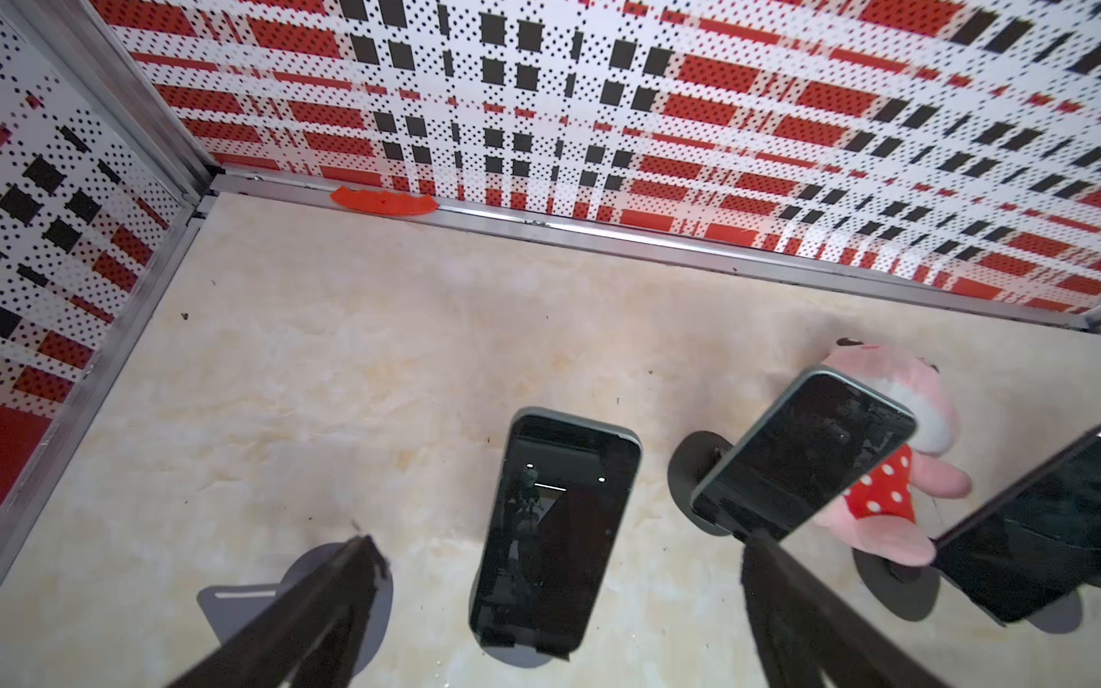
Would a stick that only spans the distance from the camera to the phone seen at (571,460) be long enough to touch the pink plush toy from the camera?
no

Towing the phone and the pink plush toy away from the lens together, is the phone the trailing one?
yes

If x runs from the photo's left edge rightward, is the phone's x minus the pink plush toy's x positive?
no

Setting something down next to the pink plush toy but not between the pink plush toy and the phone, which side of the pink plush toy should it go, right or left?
right

